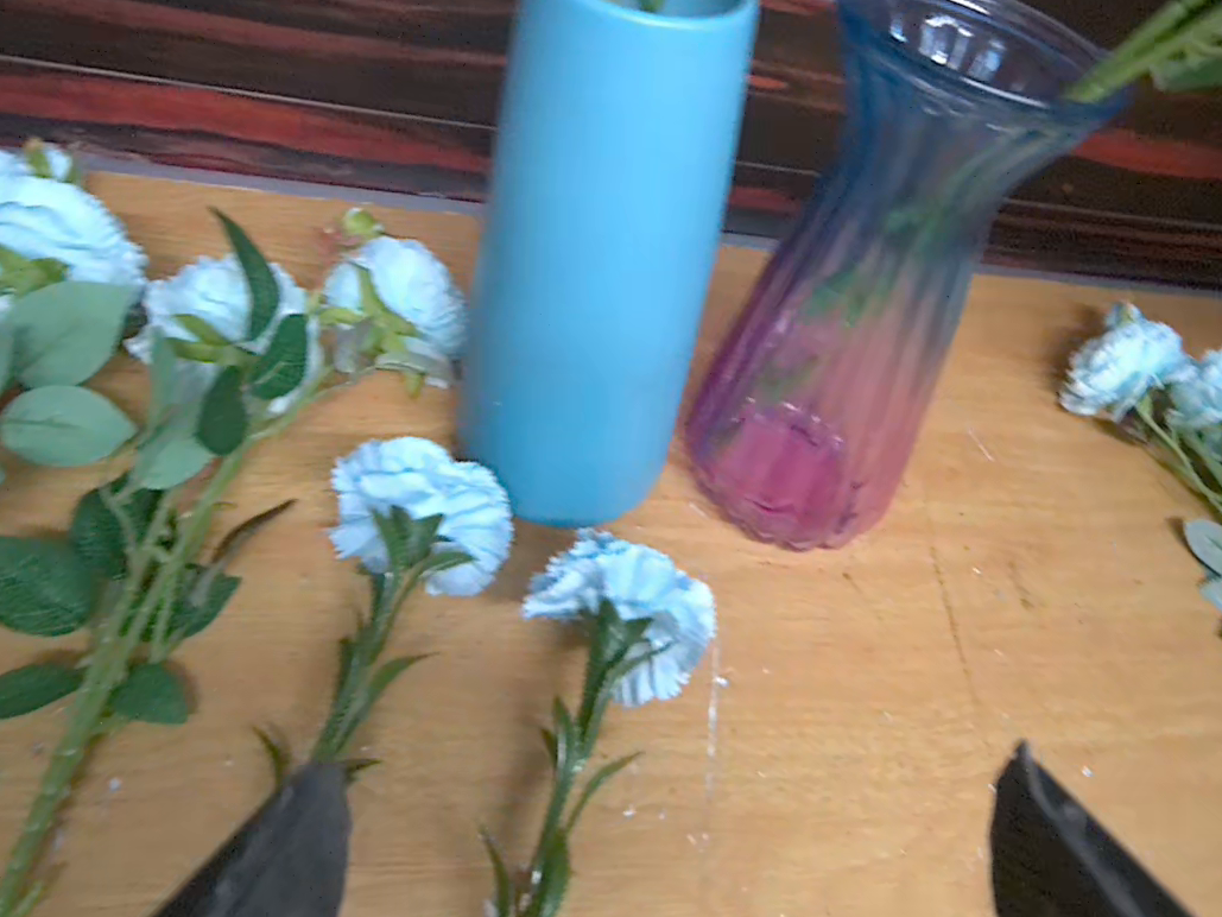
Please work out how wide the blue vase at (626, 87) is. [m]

0.080 m.

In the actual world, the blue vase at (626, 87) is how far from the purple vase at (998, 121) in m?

0.110 m.

